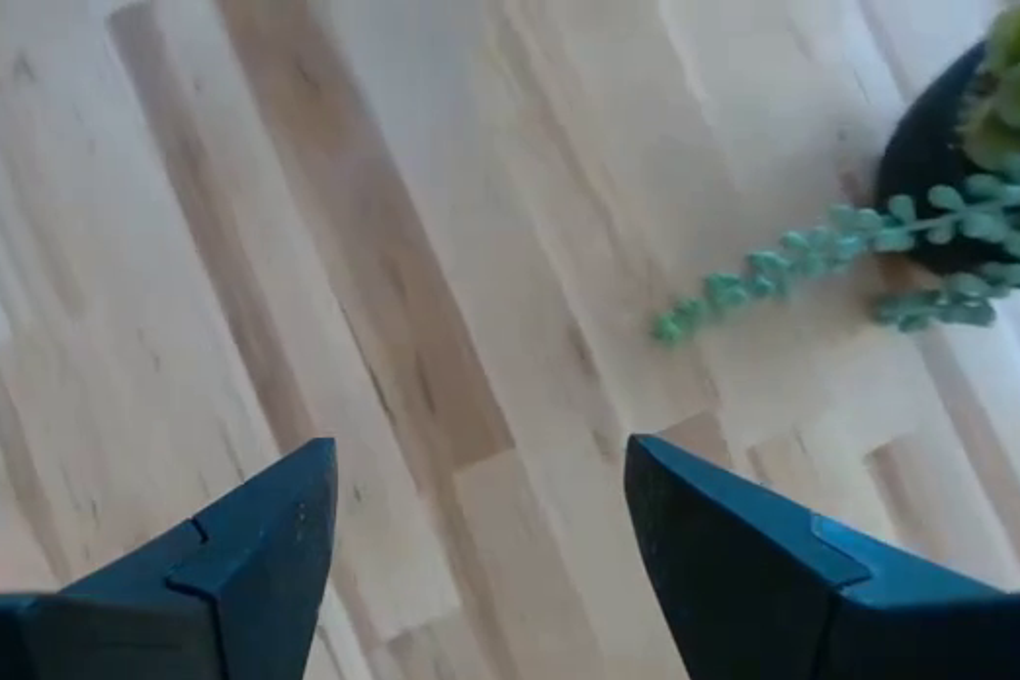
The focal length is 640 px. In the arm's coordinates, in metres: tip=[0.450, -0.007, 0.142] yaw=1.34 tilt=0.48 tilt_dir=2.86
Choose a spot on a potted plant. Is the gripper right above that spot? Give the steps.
Potted plant: at (956, 213)
Going straight down, the gripper lands at: (444, 442)
Gap right in the image ≈ 0.181 m
Gap up in the image ≈ 0.083 m
Image right, in the arm's axes = (cos(yaw), sin(yaw)) = (cos(1.34), sin(1.34)) = (0.229, 0.973)
Image up, in the arm's axes = (-sin(yaw), cos(yaw)) = (-0.973, 0.229)
Move = gap right × image right + gap up × image up = 0.181 × (0.229, 0.973) + 0.083 × (-0.973, 0.229) = (-0.039, 0.195) m
Target = tip + move = (0.450, -0.007) + (-0.039, 0.195) = (0.411, 0.188) m
Distance to move = √((-0.039)² + 0.195²) = 0.199 m
Lined up (within 0.02 m)? 0.199 ≥ 0.02, so no
